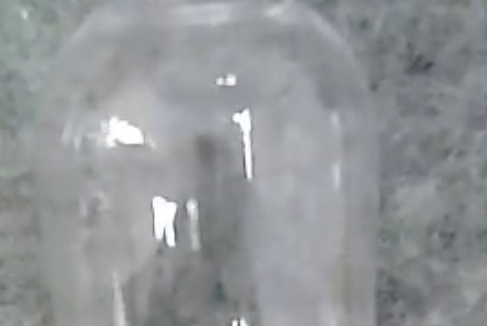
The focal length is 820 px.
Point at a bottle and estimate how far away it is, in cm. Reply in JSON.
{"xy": [209, 175], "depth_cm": 11.4}
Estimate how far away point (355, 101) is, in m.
0.118
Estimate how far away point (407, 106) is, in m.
0.123
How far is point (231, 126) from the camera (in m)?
0.112
